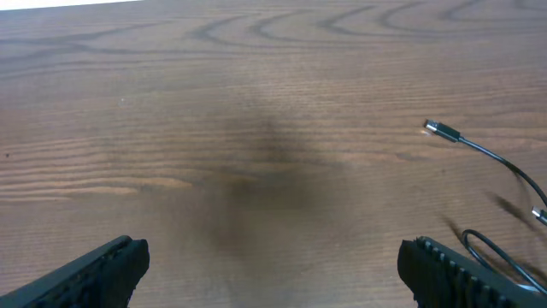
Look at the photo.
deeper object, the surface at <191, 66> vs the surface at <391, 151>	surface at <191, 66>
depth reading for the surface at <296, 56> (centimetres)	41
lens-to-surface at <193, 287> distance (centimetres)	27
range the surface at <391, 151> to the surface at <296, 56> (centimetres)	19
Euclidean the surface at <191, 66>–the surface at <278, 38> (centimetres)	14
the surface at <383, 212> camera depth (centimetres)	30
